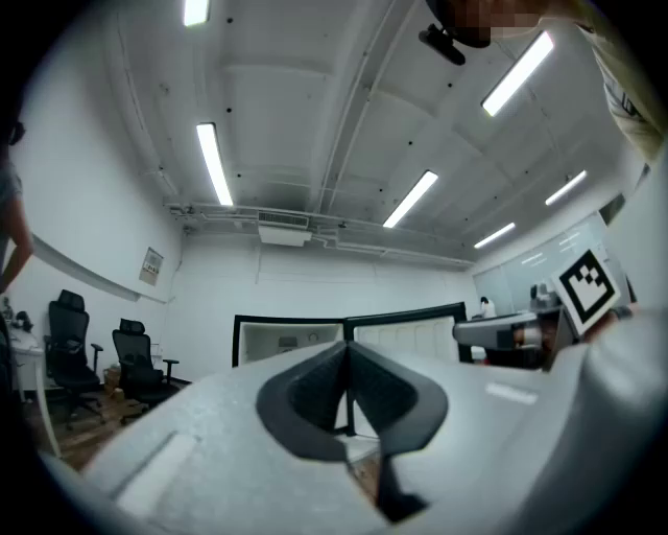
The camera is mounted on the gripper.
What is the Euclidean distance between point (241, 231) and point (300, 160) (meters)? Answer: roughly 1.90 m
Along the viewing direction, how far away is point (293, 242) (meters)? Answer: roughly 3.00 m
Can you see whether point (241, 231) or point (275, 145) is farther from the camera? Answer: point (241, 231)
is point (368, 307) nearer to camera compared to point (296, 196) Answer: no
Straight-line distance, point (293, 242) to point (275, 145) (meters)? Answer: roughly 1.72 m
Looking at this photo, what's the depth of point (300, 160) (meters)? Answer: roughly 2.00 m
